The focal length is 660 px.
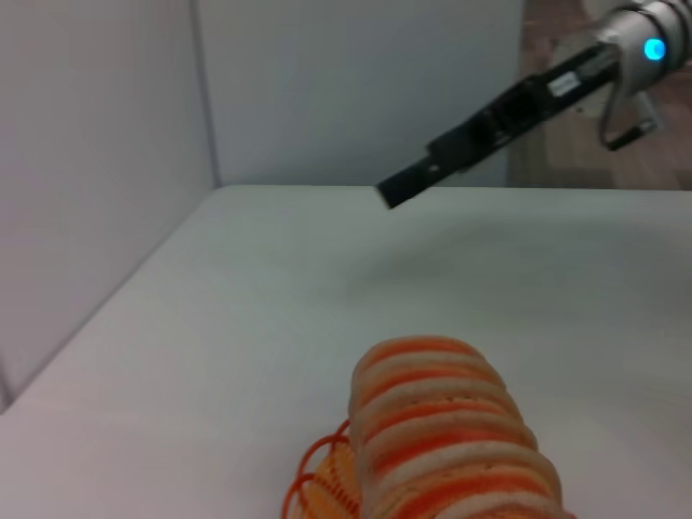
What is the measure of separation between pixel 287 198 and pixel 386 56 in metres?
0.193

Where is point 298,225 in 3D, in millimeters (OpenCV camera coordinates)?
(-42, -40, 697)

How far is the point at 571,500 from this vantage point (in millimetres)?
368

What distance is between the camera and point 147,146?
64.8 centimetres

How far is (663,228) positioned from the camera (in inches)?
24.87

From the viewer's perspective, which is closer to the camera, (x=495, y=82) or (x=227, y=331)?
(x=227, y=331)

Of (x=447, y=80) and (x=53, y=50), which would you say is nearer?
(x=53, y=50)

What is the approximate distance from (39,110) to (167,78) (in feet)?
0.689

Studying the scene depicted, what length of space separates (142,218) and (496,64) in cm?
41.1

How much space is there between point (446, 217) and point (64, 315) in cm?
37.6

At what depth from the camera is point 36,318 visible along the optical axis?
0.499 meters

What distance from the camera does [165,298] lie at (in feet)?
1.922

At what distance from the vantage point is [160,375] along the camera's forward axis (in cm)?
49.1

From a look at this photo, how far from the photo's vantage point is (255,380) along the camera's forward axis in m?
0.477

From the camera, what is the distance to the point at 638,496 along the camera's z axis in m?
0.366

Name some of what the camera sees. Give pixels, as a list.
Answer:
- striped loaf (449, 438)

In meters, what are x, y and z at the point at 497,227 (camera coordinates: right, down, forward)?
(0.159, -0.035, 0.659)

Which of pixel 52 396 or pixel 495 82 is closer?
pixel 52 396
